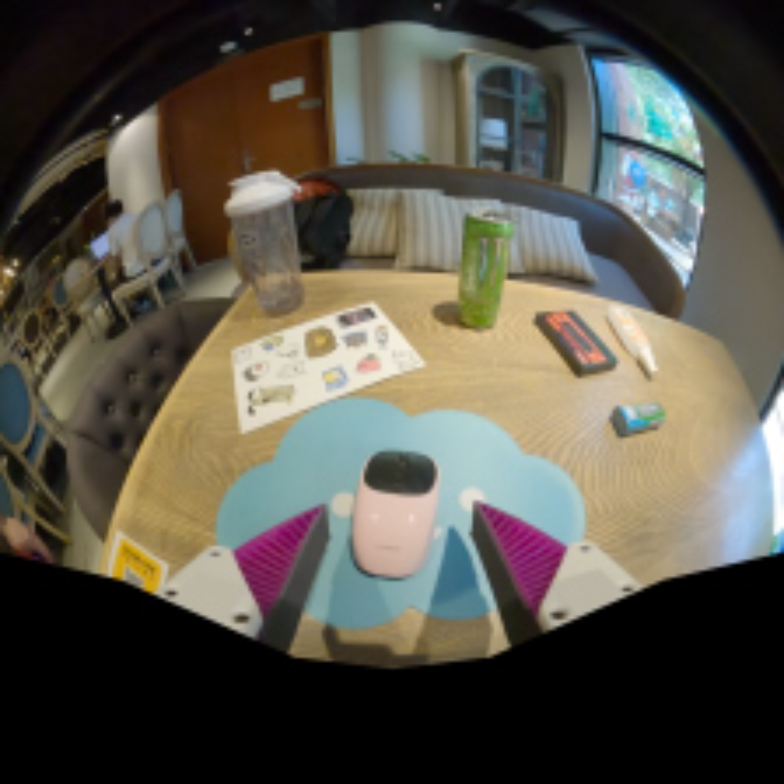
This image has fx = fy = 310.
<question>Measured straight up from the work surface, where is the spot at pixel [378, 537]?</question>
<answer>It's 3.8 cm up.</answer>
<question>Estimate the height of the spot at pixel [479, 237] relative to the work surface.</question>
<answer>It's 12.6 cm up.</answer>
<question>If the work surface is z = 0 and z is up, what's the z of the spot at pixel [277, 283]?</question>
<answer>It's 5.4 cm up.</answer>
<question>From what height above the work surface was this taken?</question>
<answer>It's 24.2 cm up.</answer>
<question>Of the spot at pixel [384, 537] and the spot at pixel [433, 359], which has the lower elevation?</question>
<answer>It's the spot at pixel [433, 359].</answer>
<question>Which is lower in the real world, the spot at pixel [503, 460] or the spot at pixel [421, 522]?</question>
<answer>The spot at pixel [503, 460] is lower.</answer>
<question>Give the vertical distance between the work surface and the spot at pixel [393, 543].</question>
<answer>Its height is 3.8 cm.</answer>
